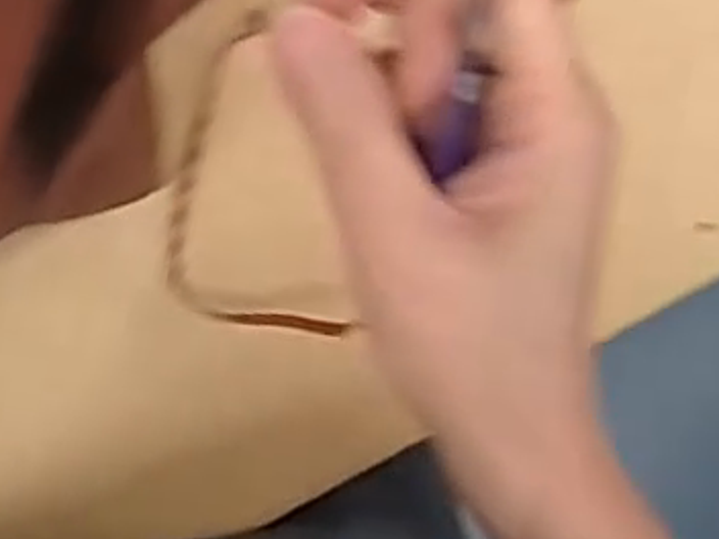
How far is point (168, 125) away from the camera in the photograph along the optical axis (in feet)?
1.514

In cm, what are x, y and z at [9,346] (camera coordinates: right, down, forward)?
(-12.9, 2.7, 46.5)

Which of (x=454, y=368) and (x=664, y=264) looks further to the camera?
(x=664, y=264)

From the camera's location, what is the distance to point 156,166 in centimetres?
46.3

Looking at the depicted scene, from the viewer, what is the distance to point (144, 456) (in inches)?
18.89

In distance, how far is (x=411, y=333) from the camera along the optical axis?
0.283 metres

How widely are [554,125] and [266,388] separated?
0.230m

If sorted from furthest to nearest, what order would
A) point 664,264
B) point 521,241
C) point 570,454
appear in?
point 664,264 → point 570,454 → point 521,241

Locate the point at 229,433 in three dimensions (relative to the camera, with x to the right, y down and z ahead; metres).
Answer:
(-0.049, 0.061, 0.477)

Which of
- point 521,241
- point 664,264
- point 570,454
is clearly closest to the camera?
point 521,241

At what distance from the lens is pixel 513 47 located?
26.4 centimetres

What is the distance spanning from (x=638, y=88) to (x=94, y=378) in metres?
0.237

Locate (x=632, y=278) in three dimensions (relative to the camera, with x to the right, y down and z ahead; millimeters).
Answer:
(107, 3, 489)

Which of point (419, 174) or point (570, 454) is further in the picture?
point (570, 454)

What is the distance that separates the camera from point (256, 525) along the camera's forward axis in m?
0.488

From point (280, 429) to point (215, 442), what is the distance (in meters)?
0.025

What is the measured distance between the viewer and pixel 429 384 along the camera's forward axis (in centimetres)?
28.8

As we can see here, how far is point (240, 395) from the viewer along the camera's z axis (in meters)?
0.474

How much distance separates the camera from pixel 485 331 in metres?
0.281

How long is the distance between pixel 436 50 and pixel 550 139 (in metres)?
0.032

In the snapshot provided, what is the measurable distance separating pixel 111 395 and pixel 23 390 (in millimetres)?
32
